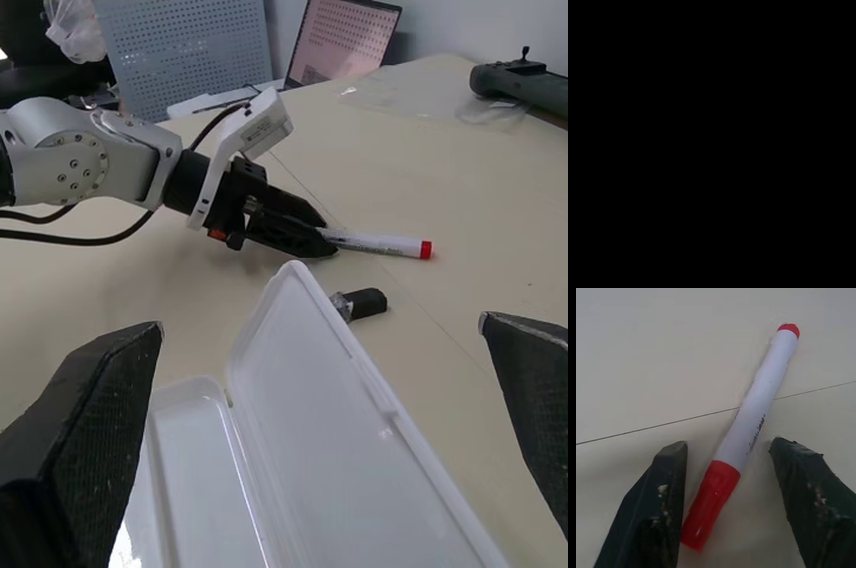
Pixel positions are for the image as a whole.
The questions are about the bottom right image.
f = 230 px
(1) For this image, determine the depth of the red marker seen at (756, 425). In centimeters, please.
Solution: 10.5 centimeters
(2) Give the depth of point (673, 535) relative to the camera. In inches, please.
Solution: 2.6 inches
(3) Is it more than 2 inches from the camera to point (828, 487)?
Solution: Yes
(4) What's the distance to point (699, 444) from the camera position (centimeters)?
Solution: 10.8 centimeters
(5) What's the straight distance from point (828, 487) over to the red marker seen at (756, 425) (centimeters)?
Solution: 4.5 centimeters
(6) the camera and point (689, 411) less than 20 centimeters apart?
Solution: Yes
